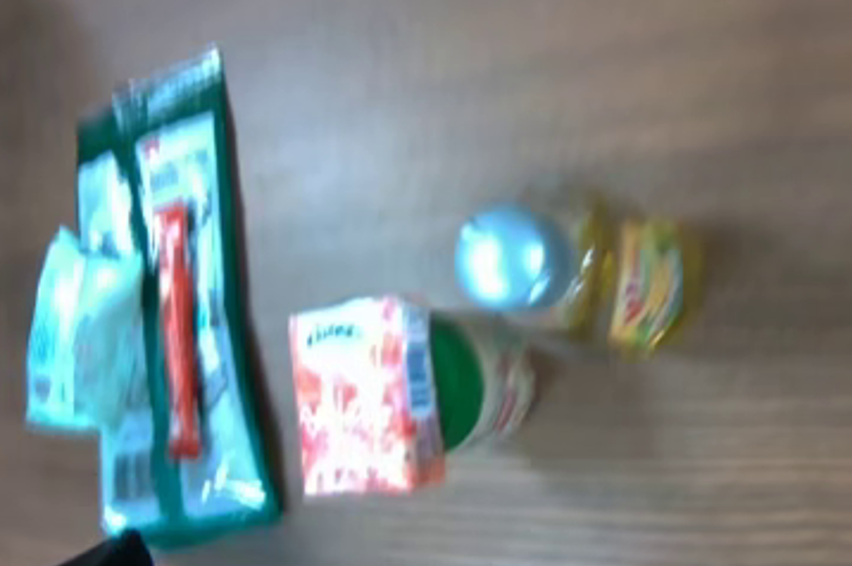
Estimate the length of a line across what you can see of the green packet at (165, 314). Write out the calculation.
True span ≈ 30.0 cm
Edges: (136, 81), (194, 541)
Apparent span = √((194 − 136)² + (541 − 81)²) = 464 px
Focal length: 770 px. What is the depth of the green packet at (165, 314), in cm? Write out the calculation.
Depth = focal length × true span ÷ apparent span = 770 × 30.0 ÷ 464 = 49.8 cm
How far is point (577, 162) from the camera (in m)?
0.381
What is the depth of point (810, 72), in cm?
33.8
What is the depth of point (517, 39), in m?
0.397
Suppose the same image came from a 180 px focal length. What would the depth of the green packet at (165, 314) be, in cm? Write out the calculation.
Depth = focal length × true span ÷ apparent span = 180 × 30.0 ÷ 464 = 11.6 cm
